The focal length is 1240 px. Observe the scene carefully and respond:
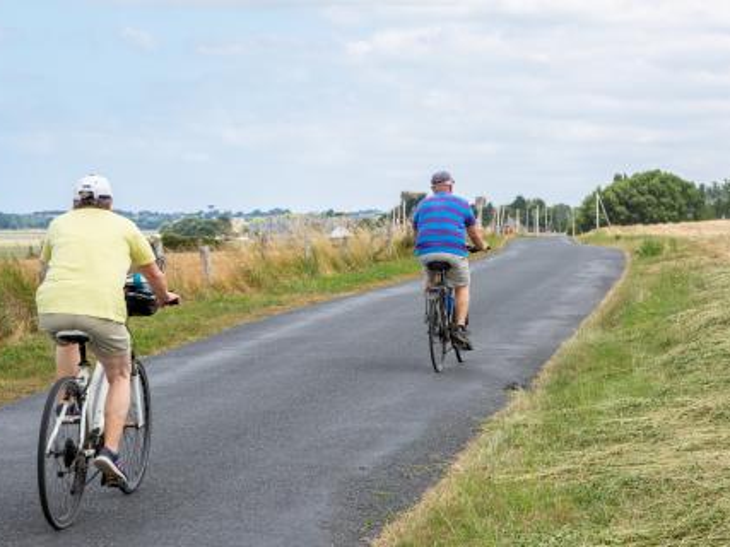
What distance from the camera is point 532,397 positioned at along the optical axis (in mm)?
11171

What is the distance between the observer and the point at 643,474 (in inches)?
283

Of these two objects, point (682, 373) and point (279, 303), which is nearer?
point (682, 373)

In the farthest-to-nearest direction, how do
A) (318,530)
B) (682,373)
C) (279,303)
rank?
1. (279,303)
2. (682,373)
3. (318,530)

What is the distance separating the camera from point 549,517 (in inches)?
262

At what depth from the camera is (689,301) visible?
1839 centimetres

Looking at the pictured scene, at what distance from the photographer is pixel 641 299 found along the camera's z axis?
19443 mm

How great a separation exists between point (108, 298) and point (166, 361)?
25.8 ft

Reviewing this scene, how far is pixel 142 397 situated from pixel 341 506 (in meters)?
1.65

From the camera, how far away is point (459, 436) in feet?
32.1

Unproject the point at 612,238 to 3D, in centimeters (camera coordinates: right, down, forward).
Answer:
(1252, -177, 6232)

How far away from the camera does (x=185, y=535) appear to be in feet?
22.8

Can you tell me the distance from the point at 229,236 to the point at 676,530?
24874 millimetres

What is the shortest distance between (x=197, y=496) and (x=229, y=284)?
1791cm

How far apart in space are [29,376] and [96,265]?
295 inches

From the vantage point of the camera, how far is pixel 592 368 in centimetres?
1280

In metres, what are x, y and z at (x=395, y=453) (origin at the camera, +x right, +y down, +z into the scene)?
(0.23, 1.33, 9.11)

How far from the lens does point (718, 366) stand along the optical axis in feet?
37.3

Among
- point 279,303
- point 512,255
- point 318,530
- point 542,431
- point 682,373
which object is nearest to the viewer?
point 318,530

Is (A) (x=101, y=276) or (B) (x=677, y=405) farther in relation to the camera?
(B) (x=677, y=405)

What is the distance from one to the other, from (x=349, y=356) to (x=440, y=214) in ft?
7.30

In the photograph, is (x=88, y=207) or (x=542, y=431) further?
(x=542, y=431)

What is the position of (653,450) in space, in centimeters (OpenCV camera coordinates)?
(185, 113, 788)
